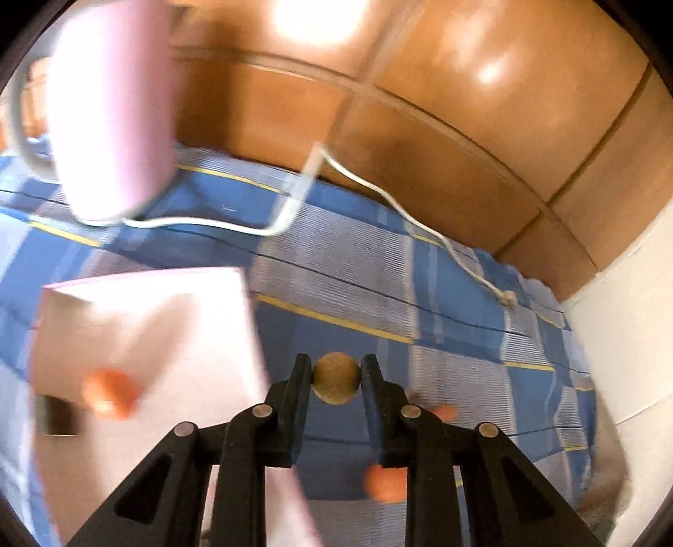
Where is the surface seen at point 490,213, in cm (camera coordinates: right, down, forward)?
(26.8, -13.8, 37.1)

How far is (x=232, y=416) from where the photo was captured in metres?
0.155

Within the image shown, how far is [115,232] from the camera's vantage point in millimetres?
188

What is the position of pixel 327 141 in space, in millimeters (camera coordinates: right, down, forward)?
(-9, -208, 311)

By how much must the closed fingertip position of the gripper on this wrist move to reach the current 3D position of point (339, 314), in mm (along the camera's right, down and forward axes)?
(5, -15, 111)

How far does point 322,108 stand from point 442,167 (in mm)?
188

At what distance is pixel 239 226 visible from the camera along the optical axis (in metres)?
0.246

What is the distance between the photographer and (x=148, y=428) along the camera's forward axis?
0.125m

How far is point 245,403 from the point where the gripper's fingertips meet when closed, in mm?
82

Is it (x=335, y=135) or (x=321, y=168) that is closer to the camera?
(x=335, y=135)

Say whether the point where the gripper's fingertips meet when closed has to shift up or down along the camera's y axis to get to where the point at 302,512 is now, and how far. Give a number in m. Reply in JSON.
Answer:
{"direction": "down", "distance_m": 0.098}

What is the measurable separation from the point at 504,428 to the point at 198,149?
1.836 feet

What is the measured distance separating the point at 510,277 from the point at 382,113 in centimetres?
39.8

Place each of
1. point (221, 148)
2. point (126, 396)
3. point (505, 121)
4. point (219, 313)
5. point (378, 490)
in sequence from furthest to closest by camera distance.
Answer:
point (221, 148), point (505, 121), point (219, 313), point (378, 490), point (126, 396)

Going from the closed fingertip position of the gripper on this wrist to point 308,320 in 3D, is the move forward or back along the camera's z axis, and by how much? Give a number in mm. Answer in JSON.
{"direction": "forward", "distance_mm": 95}

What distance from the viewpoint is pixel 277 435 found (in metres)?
0.066

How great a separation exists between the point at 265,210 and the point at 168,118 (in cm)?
15.7

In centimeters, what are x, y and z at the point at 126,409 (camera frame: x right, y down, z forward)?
(-12.9, 7.2, 10.9)

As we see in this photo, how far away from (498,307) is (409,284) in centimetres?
15.0

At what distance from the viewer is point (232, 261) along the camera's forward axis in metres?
0.223

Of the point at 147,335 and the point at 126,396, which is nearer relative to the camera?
the point at 126,396

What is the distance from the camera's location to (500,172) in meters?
0.307

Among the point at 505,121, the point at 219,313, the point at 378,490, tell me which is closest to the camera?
the point at 378,490

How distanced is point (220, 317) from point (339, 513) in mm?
180

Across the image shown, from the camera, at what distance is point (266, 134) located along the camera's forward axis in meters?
0.301

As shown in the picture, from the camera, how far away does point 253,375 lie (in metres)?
0.155

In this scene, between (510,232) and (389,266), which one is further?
(510,232)
